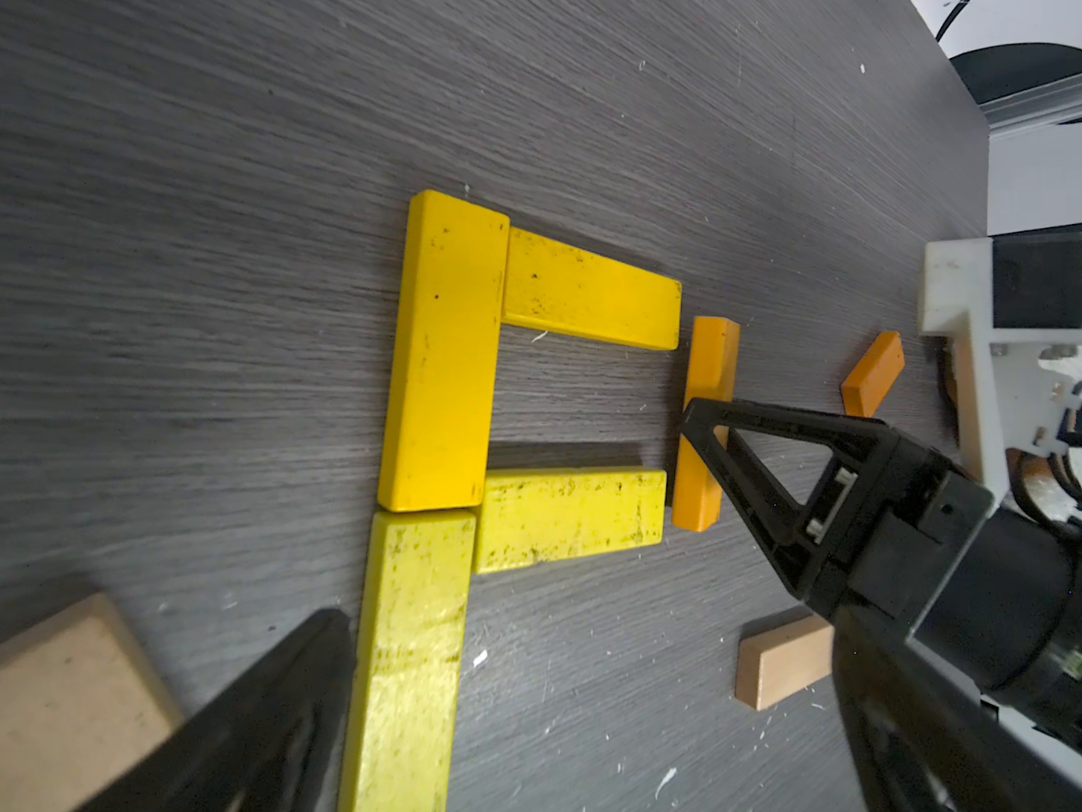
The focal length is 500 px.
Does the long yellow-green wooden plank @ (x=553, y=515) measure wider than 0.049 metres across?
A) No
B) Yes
A) No

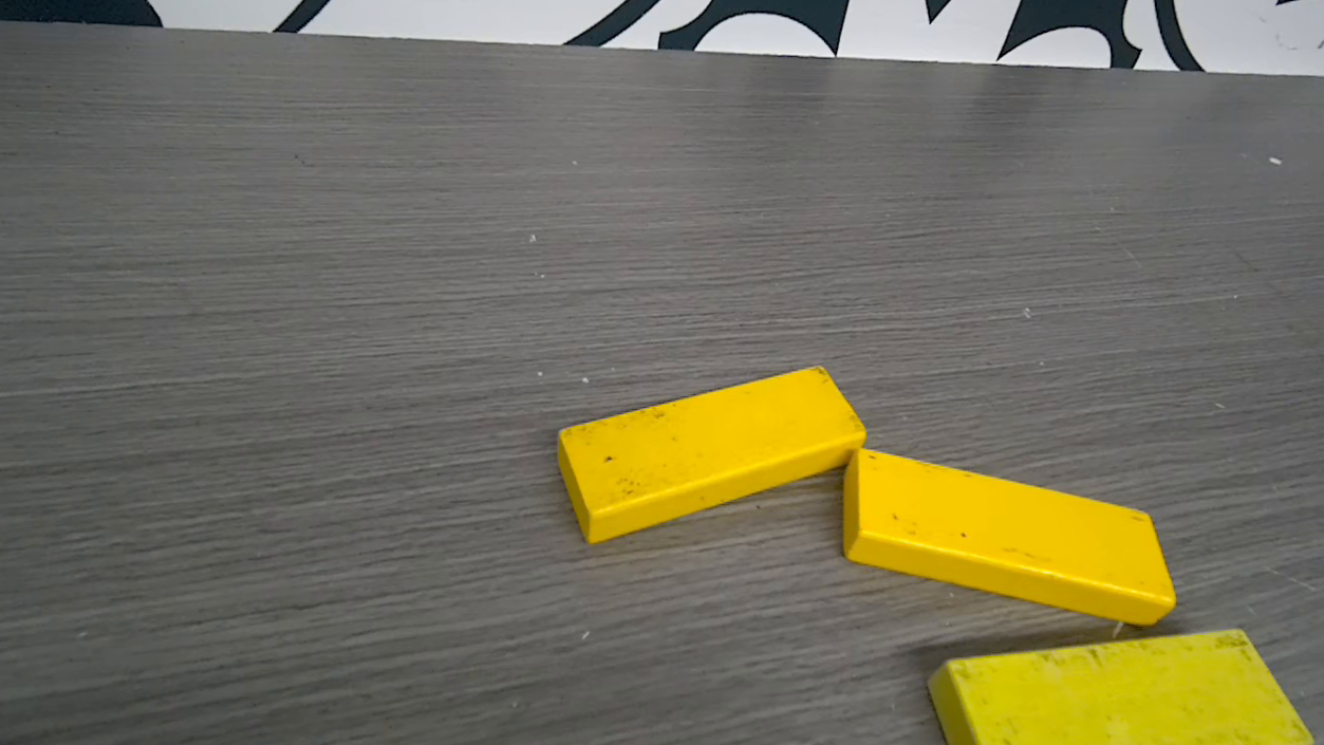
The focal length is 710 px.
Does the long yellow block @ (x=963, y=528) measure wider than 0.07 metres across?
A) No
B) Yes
A) No

